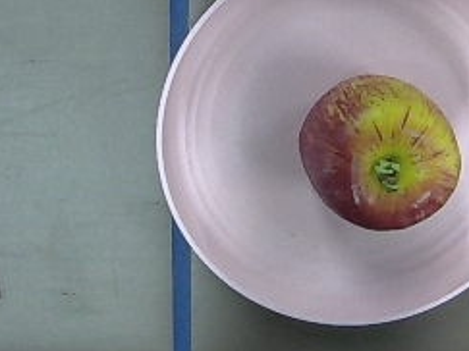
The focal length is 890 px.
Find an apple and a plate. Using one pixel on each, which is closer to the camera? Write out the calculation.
Apple: pixel (381, 153), depth ≈ 40.4 cm
Plate: pixel (248, 172), depth ≈ 47.8 cm
Compare the depths: 40.4 < 47.8
Closer: apple
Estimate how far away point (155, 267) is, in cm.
49.4
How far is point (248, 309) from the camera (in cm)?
49.8
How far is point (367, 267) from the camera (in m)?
0.48
